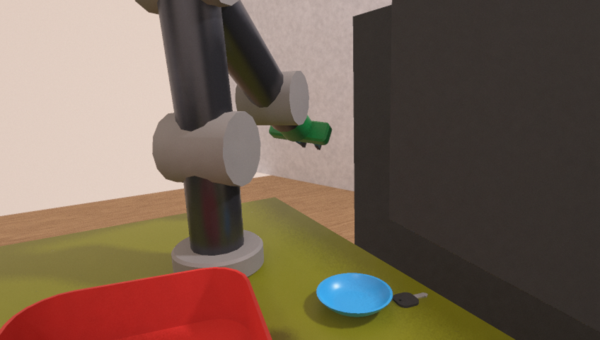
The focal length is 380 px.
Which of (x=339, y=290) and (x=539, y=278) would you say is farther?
(x=339, y=290)

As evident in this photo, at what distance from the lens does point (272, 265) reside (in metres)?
0.585

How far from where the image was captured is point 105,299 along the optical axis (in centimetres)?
40.7

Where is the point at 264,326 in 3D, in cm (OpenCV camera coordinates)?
(-3.0, 13.4, 32.5)

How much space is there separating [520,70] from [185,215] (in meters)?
0.729

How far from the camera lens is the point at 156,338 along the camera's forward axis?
0.418 meters

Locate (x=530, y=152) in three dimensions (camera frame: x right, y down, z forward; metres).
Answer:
(0.144, -0.011, 0.237)

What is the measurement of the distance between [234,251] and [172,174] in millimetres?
142

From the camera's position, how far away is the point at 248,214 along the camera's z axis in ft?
2.705

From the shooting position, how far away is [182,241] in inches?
23.67

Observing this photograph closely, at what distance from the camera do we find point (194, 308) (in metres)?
0.439

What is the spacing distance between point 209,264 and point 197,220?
0.064 metres

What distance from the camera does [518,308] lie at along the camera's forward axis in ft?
2.173

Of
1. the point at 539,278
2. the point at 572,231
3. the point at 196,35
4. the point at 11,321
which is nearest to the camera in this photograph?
the point at 572,231

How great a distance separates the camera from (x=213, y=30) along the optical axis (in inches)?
19.05

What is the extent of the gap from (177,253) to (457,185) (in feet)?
1.361

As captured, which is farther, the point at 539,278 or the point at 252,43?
the point at 252,43

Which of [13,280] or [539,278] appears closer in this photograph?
[539,278]

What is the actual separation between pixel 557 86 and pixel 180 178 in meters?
0.455

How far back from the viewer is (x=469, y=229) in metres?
0.292

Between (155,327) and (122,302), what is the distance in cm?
4.8

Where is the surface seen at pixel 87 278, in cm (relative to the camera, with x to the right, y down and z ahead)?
(-31.7, 16.2, 56.5)

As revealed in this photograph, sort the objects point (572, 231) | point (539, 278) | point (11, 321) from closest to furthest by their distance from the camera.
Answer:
point (572, 231)
point (539, 278)
point (11, 321)
